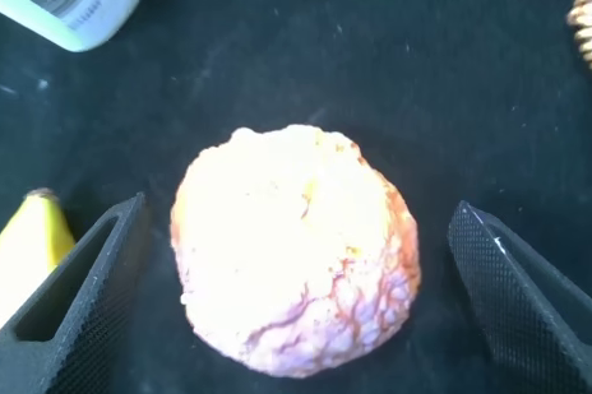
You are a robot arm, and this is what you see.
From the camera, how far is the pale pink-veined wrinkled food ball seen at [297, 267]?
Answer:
around 9.6 cm
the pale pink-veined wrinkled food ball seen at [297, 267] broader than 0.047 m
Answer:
yes
